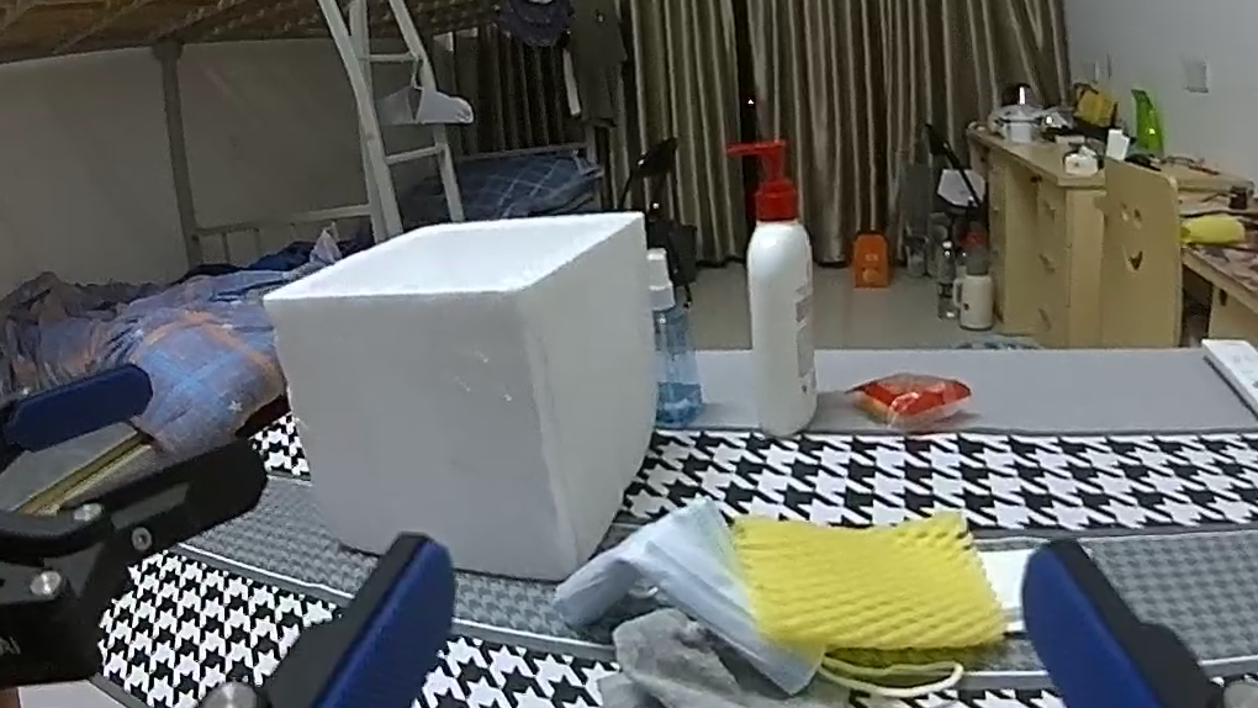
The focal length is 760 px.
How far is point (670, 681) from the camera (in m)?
0.251
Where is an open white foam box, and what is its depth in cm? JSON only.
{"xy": [477, 389], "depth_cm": 34.0}
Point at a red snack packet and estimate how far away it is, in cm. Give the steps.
Position in the image: (909, 401)
Opposite edges: (854, 399), (968, 399)
Apparent span = 968 - 854 = 114 px
Real span ≈ 8.4 cm
Distance = focal length × real span / apparent span = 760 × 8.4 / 114 = 56.0 cm
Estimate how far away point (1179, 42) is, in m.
2.027
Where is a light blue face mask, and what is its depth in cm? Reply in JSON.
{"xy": [662, 570], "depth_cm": 27.7}
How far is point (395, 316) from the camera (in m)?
0.336
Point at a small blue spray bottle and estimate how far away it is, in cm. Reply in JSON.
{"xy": [671, 345], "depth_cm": 54.3}
